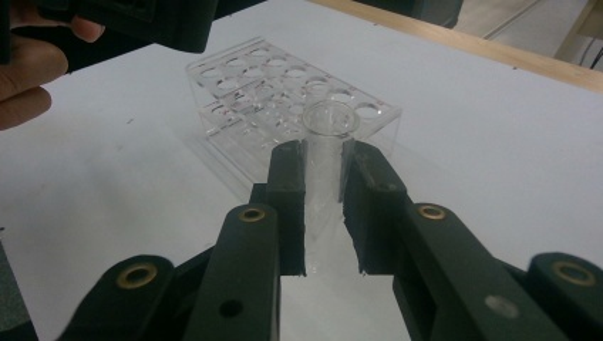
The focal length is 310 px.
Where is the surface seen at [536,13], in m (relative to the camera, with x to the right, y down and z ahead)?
(1.656, -1.108, 2.146)

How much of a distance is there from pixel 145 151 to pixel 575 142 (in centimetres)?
39.3

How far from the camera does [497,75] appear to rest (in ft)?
1.17

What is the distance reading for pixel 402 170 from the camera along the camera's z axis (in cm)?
26.1

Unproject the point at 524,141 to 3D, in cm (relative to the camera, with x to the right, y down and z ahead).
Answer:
(20.5, -2.8, 28.1)

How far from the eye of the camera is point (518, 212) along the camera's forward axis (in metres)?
0.23

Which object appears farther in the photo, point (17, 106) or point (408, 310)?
point (17, 106)

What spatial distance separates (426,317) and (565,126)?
0.33m

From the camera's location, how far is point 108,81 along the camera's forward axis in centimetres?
37.3

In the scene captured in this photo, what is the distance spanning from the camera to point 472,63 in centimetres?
37.6

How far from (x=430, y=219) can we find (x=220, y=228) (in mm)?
183

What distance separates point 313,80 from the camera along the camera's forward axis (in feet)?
0.77

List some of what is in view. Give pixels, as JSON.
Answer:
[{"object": "clear rack", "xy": [249, 91]}, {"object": "empty clear tube", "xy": [327, 122]}]

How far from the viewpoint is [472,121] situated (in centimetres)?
30.2

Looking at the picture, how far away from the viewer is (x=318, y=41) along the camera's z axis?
1.401 feet

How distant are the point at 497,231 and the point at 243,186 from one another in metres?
0.19

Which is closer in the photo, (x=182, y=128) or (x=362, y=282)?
(x=362, y=282)

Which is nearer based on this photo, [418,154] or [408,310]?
[408,310]
